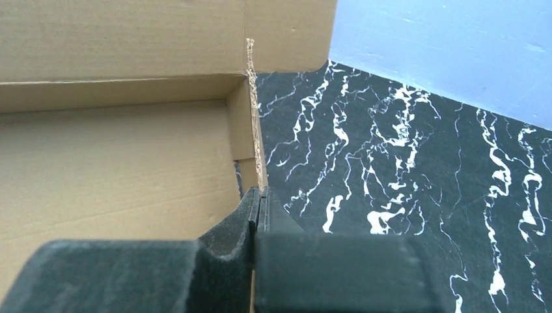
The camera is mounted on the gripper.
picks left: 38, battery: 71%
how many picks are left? There are 38 picks left.
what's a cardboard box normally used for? Packing, storing or shipping items.
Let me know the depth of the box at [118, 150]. 20.5cm
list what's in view An open cardboard box, a black surface with white veining, a pale blue area and the dark gripper fingers.
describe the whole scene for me An open brown cardboard box sits on the left, on a black surface with white marble-like veins. A plain pale blue area fills the upper right. Dark gripper fingers show at the bottom of the view.
